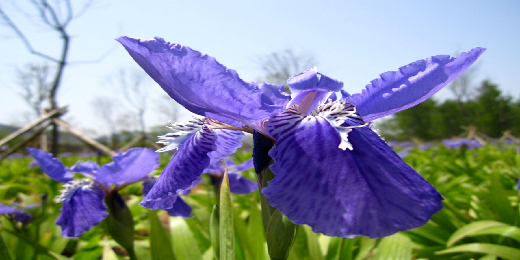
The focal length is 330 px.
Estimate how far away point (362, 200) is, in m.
0.09
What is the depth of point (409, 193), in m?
0.10
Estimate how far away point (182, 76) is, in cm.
10.4
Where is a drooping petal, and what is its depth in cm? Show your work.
Position in the image: (343, 180)
Opposite edges: (270, 152), (430, 215)
Apparent size = √((430 − 270)² + (215 − 152)²) = 172 px
True size ≈ 5.0 cm
Depth = focal length × true size ÷ apparent size = 330 × 5.0 ÷ 172 = 9.6 cm
